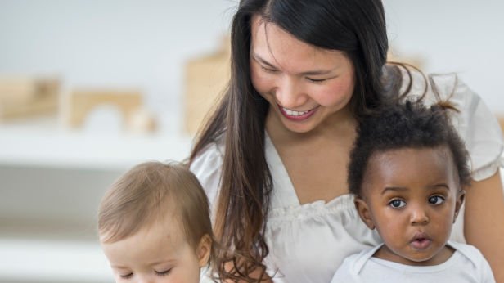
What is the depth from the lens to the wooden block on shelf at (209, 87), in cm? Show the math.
Edge pixels: (227, 39), (191, 136)
Physical span across the view ≈ 15.4 cm
Span in pixels = √((227 − 191)² + (136 − 39)²) = 103 px
Focal length ≈ 4650 px
Depth = focal length × physical span / span in pixels = 4650 × 15.4 / 103 = 695.2 cm
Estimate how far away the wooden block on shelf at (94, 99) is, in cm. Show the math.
Edge pixels: (63, 105), (142, 105)
Physical span across the view ≈ 12.1 cm
Span in pixels = 142 − 63 = 79 px
Depth = focal length × physical span / span in pixels = 4650 × 12.1 / 79 = 712.2 cm
